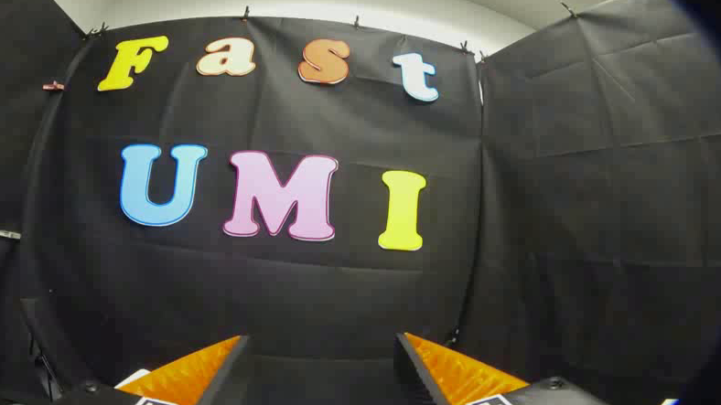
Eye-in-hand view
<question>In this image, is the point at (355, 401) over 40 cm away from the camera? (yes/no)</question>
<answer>yes</answer>
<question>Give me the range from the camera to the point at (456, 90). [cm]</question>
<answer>121.2 cm</answer>
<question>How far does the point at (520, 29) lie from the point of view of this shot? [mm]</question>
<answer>2244 mm</answer>
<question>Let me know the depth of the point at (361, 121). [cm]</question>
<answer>105.0 cm</answer>
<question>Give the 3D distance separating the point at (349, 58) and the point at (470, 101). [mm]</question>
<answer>597 mm</answer>
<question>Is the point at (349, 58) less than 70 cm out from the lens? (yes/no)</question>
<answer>no</answer>
